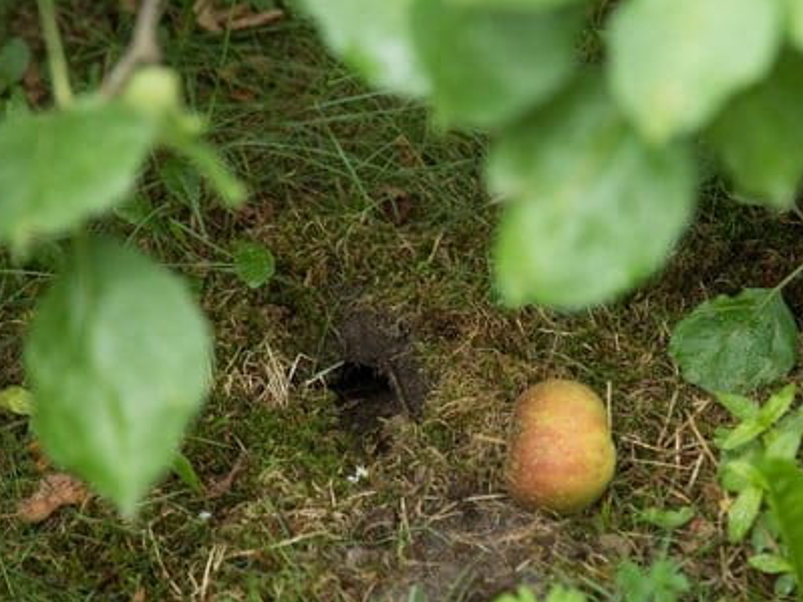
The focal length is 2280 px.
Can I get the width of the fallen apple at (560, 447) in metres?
0.065 m
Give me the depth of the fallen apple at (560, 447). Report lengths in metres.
1.124 m
